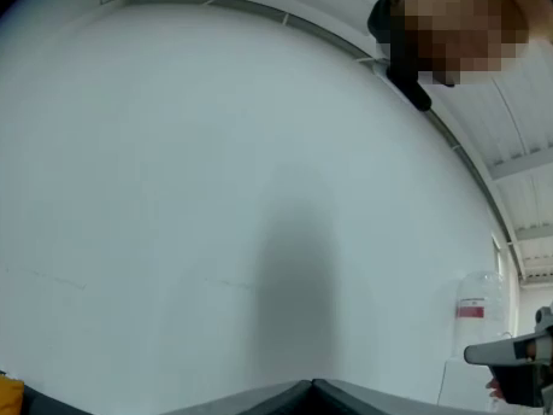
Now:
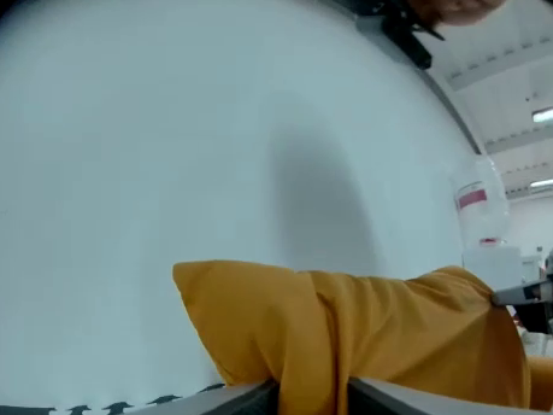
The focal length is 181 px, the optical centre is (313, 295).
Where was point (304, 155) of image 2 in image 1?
[303, 301]
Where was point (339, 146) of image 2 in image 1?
[337, 287]
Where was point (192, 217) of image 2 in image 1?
[216, 347]
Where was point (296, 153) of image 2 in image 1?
[297, 300]
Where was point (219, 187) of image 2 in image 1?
[236, 329]
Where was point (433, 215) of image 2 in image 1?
[419, 331]
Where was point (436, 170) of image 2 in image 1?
[442, 282]
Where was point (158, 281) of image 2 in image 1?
[190, 379]
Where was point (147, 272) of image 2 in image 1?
[185, 373]
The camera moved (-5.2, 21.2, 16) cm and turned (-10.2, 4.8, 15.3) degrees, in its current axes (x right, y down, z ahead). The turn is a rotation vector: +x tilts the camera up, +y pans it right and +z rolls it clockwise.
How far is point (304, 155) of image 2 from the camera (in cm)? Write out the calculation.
In image 1: (303, 301)
Lens distortion: too large to triangulate
Estimated depth: about 29.7 cm
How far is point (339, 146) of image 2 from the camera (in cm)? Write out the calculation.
In image 1: (337, 287)
Lens distortion: too large to triangulate
Estimated depth: about 34.3 cm
